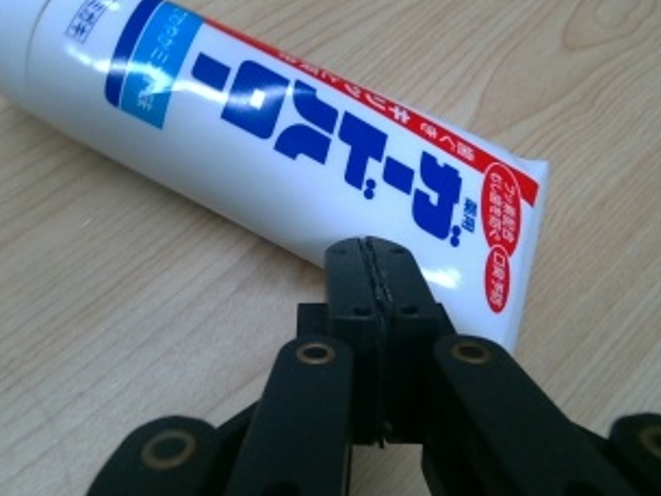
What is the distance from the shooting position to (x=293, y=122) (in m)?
0.105

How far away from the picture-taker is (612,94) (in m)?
0.161

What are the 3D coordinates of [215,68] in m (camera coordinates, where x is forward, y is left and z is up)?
(0.103, 0.025, 0.040)

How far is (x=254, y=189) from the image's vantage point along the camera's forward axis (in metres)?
0.108

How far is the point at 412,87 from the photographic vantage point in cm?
15.2

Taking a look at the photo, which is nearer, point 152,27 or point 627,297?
point 152,27

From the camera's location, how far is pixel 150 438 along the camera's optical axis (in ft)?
0.188

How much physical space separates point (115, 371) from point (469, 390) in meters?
0.085

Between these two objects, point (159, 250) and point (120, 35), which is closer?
point (120, 35)

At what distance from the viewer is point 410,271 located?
0.084 m

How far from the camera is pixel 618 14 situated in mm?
176

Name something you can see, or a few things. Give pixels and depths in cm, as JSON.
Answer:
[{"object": "tube", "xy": [289, 131], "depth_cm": 10.5}]

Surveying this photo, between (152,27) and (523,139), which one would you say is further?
(523,139)

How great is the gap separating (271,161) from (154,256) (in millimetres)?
43

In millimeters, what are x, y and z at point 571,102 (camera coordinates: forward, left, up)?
(158, -79, 48)

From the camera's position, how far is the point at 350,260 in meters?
0.086

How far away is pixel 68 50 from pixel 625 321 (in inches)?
6.12
